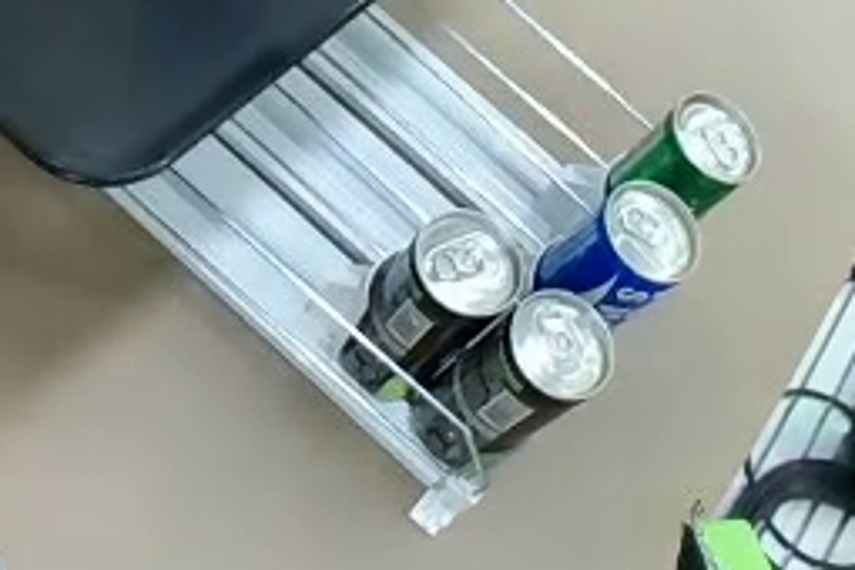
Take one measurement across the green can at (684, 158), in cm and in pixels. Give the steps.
Actual span ≈ 4.8 cm
Edge pixels: (653, 127), (722, 196)
Span in the image = √((722 − 653)² + (196 − 127)²) = 98 px
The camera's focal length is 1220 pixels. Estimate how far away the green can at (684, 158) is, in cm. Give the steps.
Distance from the camera = focal length × actual span / span in the image = 1220 × 4.8 / 98 = 59.8 cm
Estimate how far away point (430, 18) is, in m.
0.747
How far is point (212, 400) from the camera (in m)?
0.602
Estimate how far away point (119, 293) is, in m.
0.615
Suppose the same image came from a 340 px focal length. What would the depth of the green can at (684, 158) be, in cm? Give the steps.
Distance from the camera = focal length × actual span / span in the image = 340 × 4.8 / 98 = 16.7 cm
